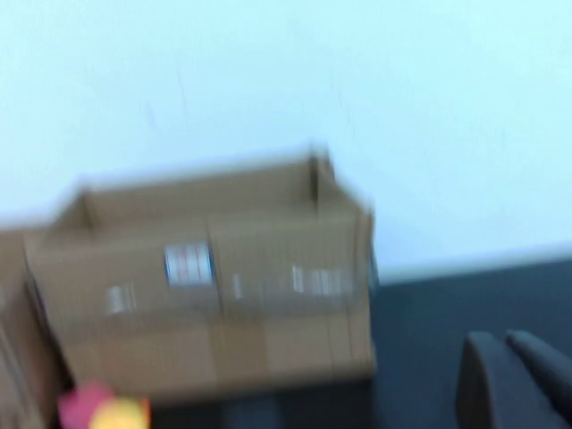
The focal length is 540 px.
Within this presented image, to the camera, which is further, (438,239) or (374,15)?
(438,239)

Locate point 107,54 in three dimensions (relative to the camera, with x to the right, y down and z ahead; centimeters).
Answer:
(-18.2, -17.7, 56.3)

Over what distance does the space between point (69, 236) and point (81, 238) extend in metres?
0.03

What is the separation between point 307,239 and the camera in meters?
0.45

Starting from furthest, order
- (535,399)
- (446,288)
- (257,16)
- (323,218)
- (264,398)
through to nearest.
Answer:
(446,288)
(257,16)
(264,398)
(323,218)
(535,399)

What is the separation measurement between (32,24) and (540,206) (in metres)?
0.62

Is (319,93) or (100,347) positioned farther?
(319,93)

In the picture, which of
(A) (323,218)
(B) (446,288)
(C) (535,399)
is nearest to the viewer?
(C) (535,399)

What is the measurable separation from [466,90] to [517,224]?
197mm

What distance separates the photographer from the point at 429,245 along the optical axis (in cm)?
70.2

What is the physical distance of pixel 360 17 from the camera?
57.6cm

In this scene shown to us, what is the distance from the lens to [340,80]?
23.61 inches

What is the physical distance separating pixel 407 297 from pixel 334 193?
7.47 inches

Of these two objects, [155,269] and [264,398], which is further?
[264,398]

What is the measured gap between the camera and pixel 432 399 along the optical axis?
1.587 feet

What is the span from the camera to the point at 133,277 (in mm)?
448

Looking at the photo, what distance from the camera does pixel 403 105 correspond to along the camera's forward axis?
61.9cm

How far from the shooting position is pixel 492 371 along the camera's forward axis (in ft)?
0.32

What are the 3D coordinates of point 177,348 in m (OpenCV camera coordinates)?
(-0.096, 0.109, 0.489)

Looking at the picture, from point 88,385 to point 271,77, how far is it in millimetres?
361

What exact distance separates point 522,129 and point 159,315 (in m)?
0.47

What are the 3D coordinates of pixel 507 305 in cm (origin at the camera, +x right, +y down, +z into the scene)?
(25.0, 8.8, 61.3)

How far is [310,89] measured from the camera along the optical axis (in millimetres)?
600
